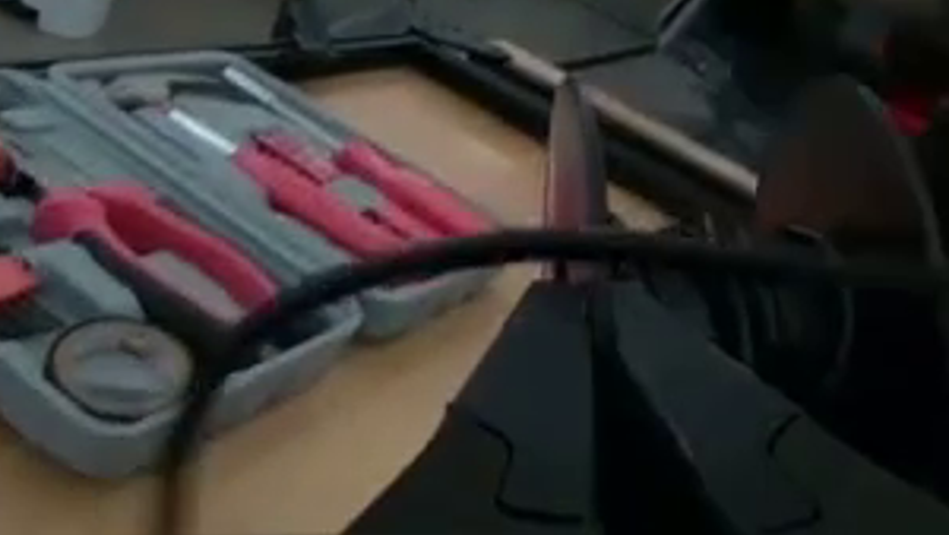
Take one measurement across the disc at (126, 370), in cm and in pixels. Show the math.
True span ≈ 4.0 cm
Edges: (49, 370), (191, 370)
Apparent span = 191 - 49 = 142 px
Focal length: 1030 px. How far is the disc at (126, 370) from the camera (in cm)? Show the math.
Distance from the camera = focal length * true span / apparent span = 1030 * 4.0 / 142 = 29.0 cm
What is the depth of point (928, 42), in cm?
16.5
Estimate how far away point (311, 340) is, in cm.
34.3
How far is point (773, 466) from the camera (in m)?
0.067
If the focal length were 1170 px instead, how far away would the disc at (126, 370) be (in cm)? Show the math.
Distance from the camera = focal length * true span / apparent span = 1170 * 4.0 / 142 = 33.0 cm
